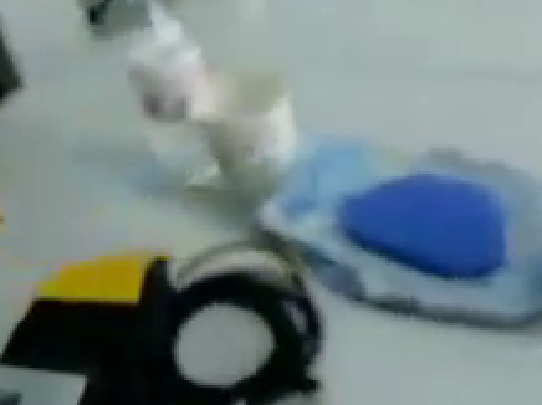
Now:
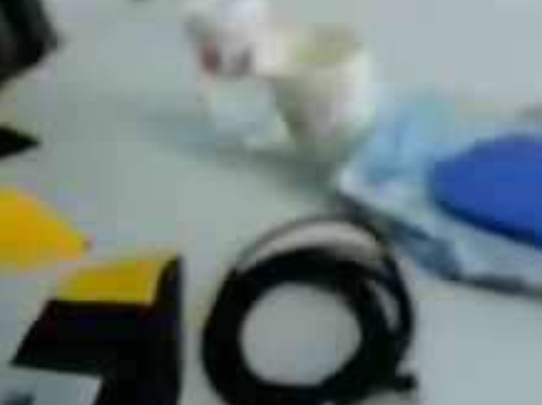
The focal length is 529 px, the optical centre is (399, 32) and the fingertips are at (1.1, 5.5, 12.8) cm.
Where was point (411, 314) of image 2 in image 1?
[318, 329]
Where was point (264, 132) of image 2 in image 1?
[200, 171]
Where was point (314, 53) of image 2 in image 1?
[240, 103]
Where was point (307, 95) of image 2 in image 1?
[235, 139]
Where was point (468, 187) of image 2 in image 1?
[374, 220]
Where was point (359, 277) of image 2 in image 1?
[274, 297]
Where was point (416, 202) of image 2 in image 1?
[327, 232]
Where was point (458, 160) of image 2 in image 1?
[367, 196]
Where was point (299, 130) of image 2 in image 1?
[229, 169]
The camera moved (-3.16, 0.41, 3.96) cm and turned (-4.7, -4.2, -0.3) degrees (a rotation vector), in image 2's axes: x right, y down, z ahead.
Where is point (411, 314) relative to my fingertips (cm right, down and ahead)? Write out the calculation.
Same point in image 1: (318, 329)
Lens distortion: too large to triangulate
Estimated depth ≈ 22.8 cm
Right of the camera ≈ 0.6 cm
Down from the camera ≈ 13.6 cm
From the fingertips = (right, down, depth) - fingertips = (0.6, 13.6, 22.8) - (1.1, 5.5, 12.8) = (-0.5, 8.1, 10.0) cm
Would closing now pinch that exact spot? no
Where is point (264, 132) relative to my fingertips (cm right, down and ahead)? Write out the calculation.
Same point in image 1: (200, 171)
Lens distortion: too large to triangulate
Estimated depth ≈ 37.3 cm
Right of the camera ≈ -9.9 cm
Down from the camera ≈ 7.4 cm
From the fingertips = (right, down, depth) - fingertips = (-9.9, 7.4, 37.3) - (1.1, 5.5, 12.8) = (-11.0, 1.9, 24.5) cm
Would closing now pinch that exact spot? no
